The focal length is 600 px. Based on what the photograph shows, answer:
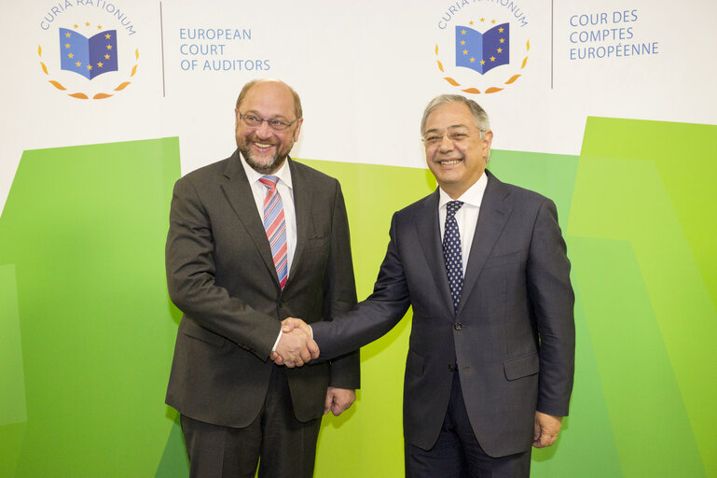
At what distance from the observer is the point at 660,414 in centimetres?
329

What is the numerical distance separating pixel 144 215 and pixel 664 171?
2.87 meters

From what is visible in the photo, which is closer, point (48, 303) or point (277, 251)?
point (277, 251)

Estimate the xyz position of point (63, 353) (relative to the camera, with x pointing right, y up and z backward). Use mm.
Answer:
(-1675, -649, -3400)

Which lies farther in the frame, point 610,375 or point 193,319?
point 610,375

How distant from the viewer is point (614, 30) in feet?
10.6

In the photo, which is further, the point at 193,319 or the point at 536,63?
the point at 536,63

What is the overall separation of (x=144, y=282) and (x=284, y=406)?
1.42 metres

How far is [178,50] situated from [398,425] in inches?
99.4

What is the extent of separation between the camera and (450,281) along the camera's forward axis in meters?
2.25

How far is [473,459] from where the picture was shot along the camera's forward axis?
220 centimetres

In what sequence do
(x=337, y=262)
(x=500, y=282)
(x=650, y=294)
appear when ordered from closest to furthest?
1. (x=500, y=282)
2. (x=337, y=262)
3. (x=650, y=294)

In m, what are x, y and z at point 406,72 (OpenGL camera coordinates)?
(0.28, 0.96, -3.45)

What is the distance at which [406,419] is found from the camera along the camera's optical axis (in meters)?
2.37

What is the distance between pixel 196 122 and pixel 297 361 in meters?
1.68

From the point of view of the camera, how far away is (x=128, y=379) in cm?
344

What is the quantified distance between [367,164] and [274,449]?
5.64 ft

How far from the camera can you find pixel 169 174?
11.1 feet

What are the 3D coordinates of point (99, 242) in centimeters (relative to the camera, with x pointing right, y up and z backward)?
(-147, -2, -339)

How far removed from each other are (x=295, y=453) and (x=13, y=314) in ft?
6.38

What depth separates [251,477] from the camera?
2479 mm

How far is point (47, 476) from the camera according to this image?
342 cm

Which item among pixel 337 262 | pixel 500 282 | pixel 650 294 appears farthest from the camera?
pixel 650 294
